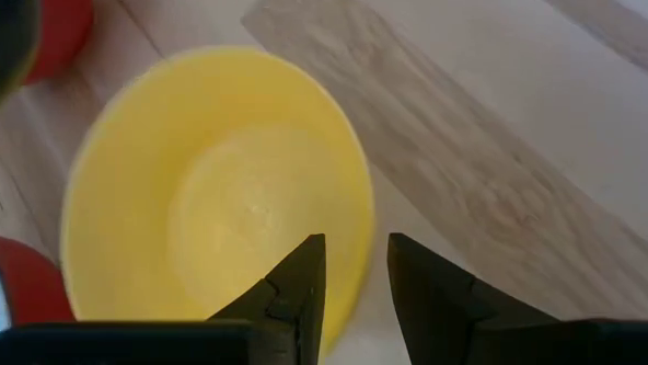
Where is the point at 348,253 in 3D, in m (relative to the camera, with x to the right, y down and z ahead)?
(0.010, 0.027, 0.136)

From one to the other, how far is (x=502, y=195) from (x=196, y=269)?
12.6cm

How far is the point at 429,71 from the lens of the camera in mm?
146

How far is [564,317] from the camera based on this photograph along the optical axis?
119mm

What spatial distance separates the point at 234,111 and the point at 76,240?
0.073 metres

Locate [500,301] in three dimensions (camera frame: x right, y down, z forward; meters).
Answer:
(0.033, 0.022, 0.064)

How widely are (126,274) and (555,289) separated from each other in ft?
0.514

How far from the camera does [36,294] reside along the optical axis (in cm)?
13.9

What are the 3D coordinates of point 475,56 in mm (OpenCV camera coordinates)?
(61, -50, 142)

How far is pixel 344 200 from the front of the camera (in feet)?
0.450

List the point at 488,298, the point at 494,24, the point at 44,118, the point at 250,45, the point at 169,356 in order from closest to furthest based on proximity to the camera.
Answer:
the point at 169,356
the point at 488,298
the point at 494,24
the point at 250,45
the point at 44,118

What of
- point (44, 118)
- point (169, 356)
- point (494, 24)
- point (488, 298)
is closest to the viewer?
point (169, 356)

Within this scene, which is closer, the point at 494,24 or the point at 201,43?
the point at 494,24

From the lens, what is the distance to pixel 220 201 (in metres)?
0.150

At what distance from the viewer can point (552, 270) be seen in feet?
0.402

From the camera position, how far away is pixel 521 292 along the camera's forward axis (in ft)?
0.409

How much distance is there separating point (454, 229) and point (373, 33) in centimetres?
9.1

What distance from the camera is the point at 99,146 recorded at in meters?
0.126

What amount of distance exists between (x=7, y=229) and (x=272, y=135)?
188mm

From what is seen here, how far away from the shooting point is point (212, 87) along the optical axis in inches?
5.10

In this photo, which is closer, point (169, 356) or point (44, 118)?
point (169, 356)

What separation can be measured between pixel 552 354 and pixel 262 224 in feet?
0.393

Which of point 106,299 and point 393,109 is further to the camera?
point 393,109
